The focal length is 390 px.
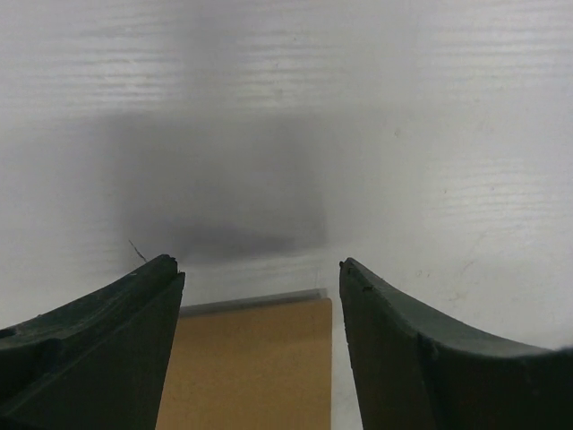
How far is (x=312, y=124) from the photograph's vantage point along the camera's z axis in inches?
5.95

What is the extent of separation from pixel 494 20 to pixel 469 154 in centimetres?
5.2

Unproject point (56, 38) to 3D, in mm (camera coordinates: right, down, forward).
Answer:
(-76, -58, 124)

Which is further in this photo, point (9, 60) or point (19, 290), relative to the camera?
point (19, 290)

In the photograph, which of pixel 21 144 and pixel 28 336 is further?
pixel 21 144

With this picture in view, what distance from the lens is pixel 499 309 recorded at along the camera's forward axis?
20.4 cm

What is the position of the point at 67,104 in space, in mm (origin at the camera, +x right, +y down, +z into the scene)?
(-77, -39, 132)

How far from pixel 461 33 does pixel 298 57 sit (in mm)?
64

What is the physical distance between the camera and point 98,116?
0.14 meters

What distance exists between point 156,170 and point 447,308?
0.15 metres

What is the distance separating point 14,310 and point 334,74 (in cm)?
16.1

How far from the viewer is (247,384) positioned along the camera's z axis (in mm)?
189

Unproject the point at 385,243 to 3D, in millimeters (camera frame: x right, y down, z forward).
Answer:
(44, 13, 177)

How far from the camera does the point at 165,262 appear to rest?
13.2 centimetres

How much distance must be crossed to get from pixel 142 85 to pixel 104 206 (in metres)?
0.05

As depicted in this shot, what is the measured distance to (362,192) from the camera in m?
0.17

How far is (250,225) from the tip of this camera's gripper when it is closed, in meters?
0.02

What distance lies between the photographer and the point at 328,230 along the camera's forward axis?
0.554ft

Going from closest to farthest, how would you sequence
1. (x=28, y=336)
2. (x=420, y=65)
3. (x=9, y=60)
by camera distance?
(x=28, y=336) → (x=9, y=60) → (x=420, y=65)

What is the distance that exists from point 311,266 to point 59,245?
0.343 feet

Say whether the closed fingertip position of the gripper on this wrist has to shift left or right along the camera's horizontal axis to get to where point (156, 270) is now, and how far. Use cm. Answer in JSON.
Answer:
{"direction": "left", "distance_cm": 3.1}

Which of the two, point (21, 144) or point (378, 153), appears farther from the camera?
point (378, 153)

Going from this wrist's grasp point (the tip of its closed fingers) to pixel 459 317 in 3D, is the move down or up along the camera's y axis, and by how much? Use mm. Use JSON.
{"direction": "down", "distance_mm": 34}

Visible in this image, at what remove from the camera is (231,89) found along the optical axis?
0.14m

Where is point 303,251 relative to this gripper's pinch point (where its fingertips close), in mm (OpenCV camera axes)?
(18, -3, 21)

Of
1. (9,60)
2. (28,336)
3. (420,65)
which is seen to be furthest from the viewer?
(420,65)

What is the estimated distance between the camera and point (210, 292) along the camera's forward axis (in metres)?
0.17
